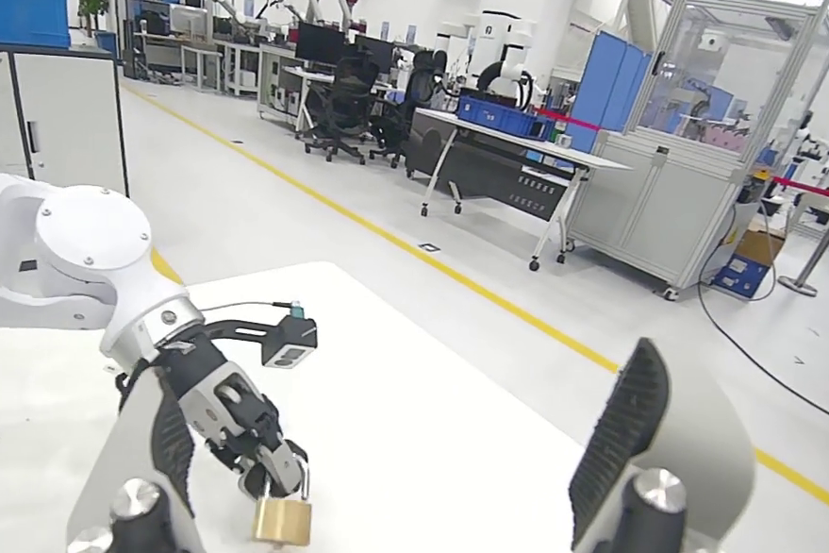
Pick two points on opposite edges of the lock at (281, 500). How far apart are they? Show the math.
Actual size ≈ 4.1 cm
Opposite edges: (259, 499), (309, 502)
Apparent size = √((309 − 259)² + (502 − 499)²) = 50 px
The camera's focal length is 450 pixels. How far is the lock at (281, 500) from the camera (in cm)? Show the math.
Distance from the camera = focal length × actual size ÷ apparent size = 450 × 4.1 ÷ 50 = 36.9 cm
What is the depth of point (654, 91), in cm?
275.5
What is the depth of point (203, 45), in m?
5.63
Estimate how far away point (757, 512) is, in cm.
146.0
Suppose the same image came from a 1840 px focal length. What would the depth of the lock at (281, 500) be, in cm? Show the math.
Distance from the camera = focal length × actual size ÷ apparent size = 1840 × 4.1 ÷ 50 = 150.9 cm
